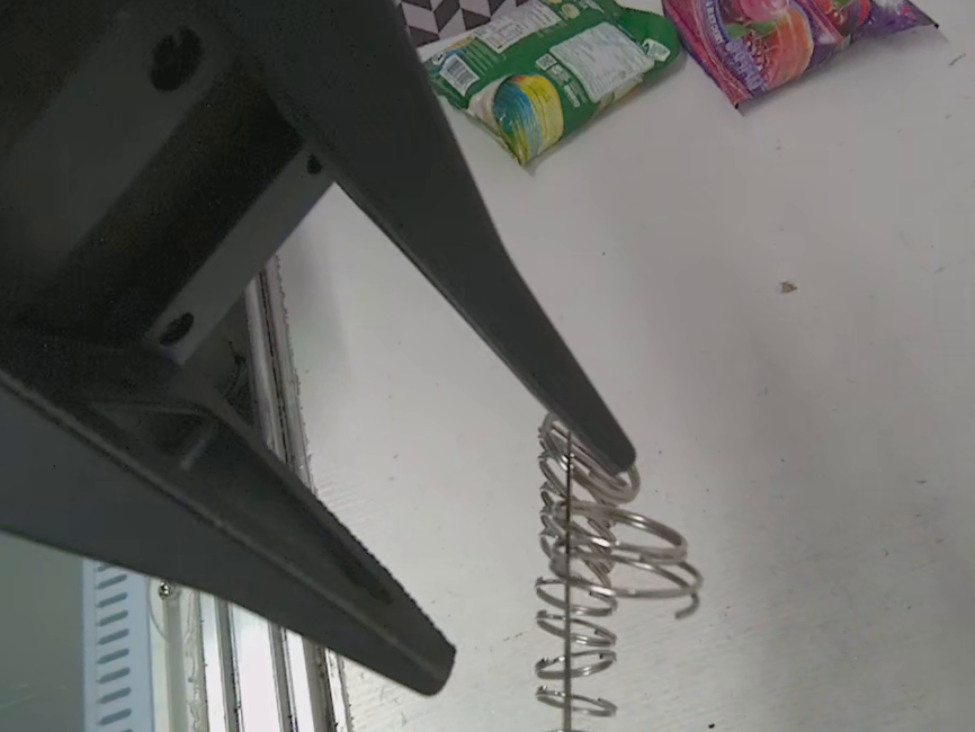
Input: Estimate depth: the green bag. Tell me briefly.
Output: Close to 56.2 cm.
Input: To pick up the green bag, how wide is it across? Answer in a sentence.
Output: I'd put it at 15.1 cm.
